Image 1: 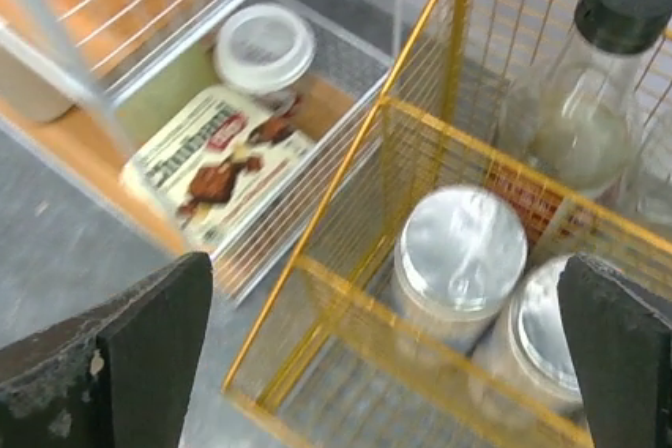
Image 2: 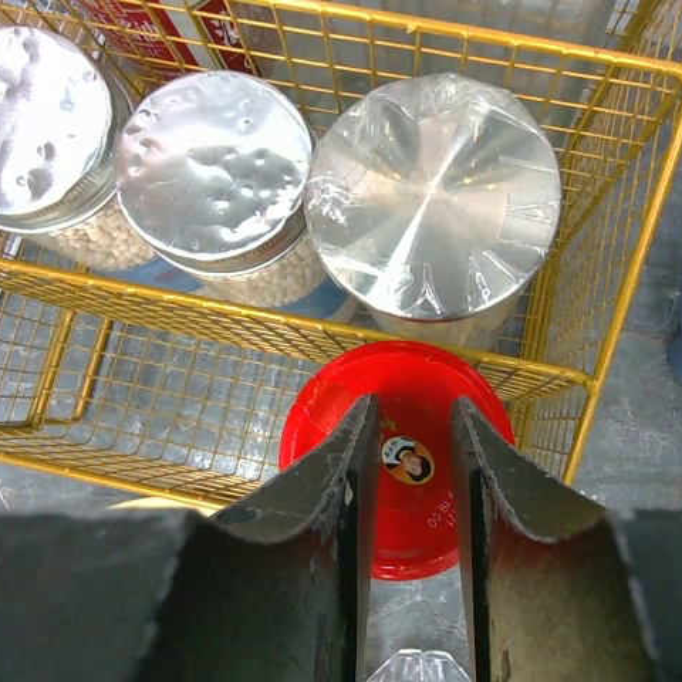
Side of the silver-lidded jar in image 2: left.
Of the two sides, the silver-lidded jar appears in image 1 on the right.
